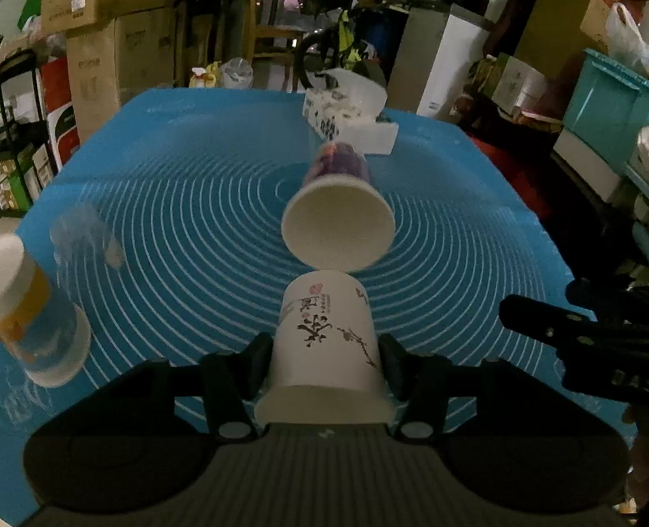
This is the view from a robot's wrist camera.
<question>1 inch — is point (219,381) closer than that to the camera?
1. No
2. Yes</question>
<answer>1.</answer>
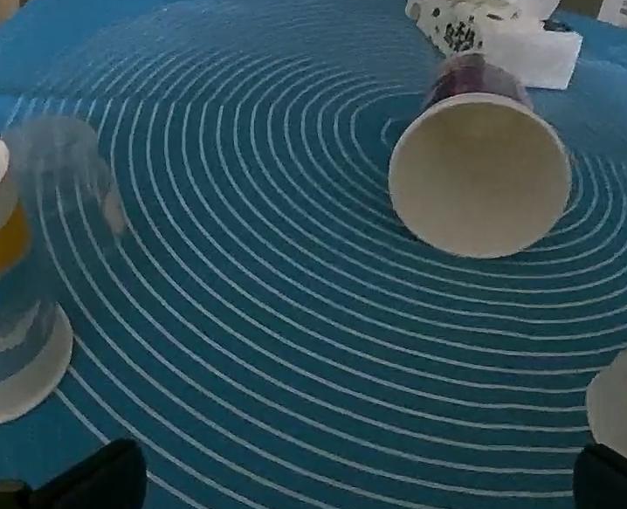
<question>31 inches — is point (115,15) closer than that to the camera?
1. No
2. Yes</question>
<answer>2.</answer>
